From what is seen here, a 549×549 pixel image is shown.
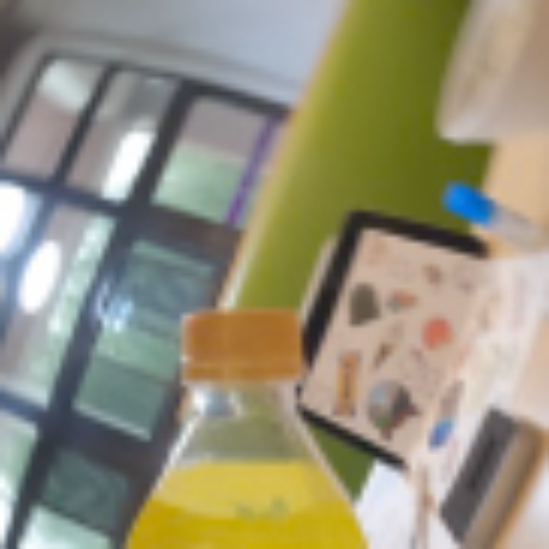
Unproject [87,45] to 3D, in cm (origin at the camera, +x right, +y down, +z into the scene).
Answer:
(-115.7, -156.2, 304.8)

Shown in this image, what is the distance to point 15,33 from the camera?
9.627 ft

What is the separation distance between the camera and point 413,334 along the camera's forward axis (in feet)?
1.74

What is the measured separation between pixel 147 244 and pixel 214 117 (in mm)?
909

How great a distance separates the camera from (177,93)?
10.678ft

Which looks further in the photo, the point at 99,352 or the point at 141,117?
the point at 141,117

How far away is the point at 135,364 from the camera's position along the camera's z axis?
2.95 metres

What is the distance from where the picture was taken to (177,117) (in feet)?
10.58

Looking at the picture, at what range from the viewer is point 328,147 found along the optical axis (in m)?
1.20

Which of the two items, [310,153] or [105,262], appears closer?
[310,153]

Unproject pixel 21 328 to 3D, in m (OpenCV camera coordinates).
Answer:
(-1.534, 0.269, 2.943)

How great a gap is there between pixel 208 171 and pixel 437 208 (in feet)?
7.21

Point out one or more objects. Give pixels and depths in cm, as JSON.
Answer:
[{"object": "printed sheet", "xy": [443, 352], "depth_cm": 50.5}]

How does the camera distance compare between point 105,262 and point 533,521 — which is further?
point 105,262

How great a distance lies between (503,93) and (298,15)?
2199 mm

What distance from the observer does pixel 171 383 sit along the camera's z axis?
9.639 feet

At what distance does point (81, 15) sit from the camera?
272.5 centimetres

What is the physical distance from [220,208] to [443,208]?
2.11 metres
